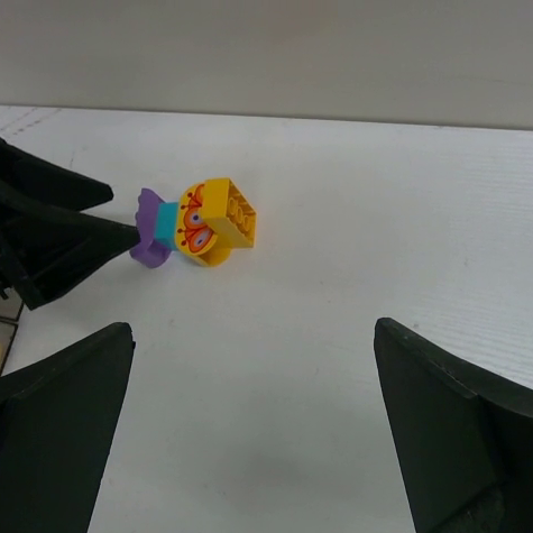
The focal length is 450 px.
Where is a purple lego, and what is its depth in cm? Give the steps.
Pixel: (149, 251)
Opposite edges: (148, 266), (158, 197)
Size in pixels = sqrt((158 - 148)**2 + (266 - 197)**2) = 70 px
Actual size ~ 5.9 cm
Distance = focal length * actual size / size in pixels = 450 * 5.9 / 70 = 37.9 cm
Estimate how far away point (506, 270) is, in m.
0.306
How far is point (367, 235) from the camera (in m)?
0.343
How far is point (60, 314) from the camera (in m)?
0.407
